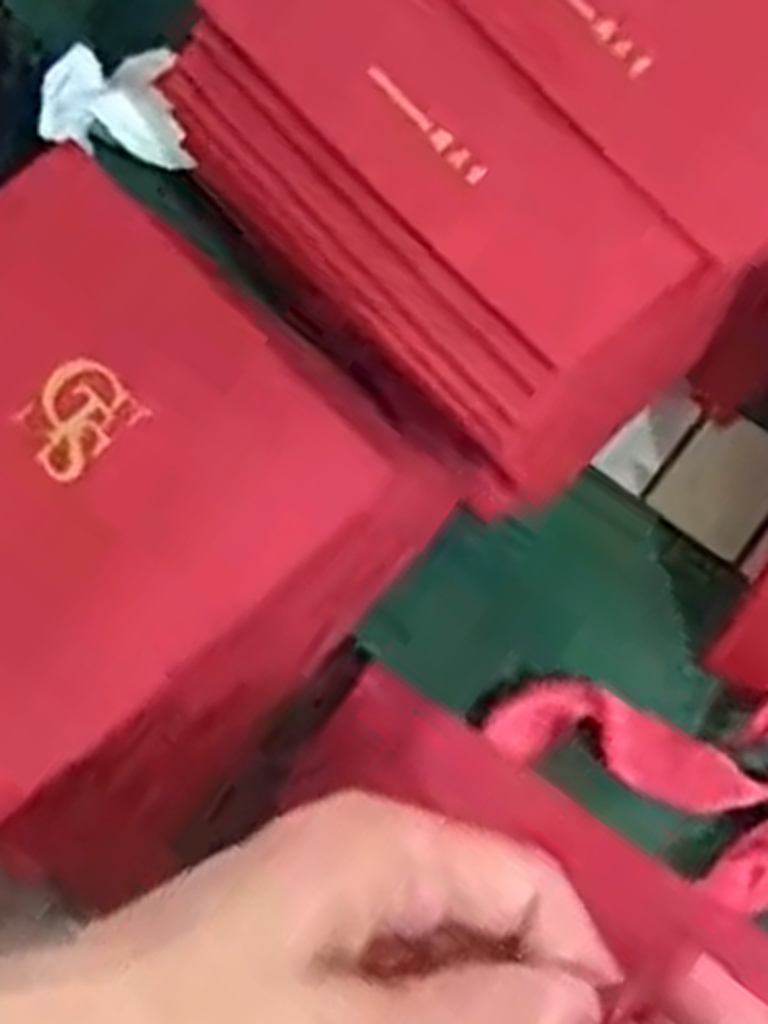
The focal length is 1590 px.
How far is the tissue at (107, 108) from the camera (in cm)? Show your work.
Endpoints: (37, 126), (182, 127)
Actual span ≈ 4.4 cm
Span in the image = √((182 - 37)² + (127 - 126)²) = 145 px
Distance = focal length × actual span / span in the image = 1590 × 4.4 / 145 = 48.2 cm
